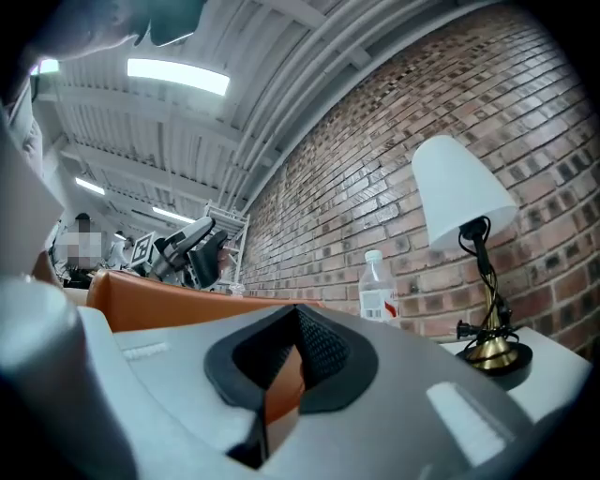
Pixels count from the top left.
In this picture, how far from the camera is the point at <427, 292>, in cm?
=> 27.2 centimeters
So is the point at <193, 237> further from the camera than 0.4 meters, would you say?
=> no
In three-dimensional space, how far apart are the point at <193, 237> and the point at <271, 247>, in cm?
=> 85.8 centimeters
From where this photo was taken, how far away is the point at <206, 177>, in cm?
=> 216.1 centimeters
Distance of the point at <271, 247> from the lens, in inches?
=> 41.9 inches
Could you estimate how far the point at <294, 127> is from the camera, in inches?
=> 55.4 inches
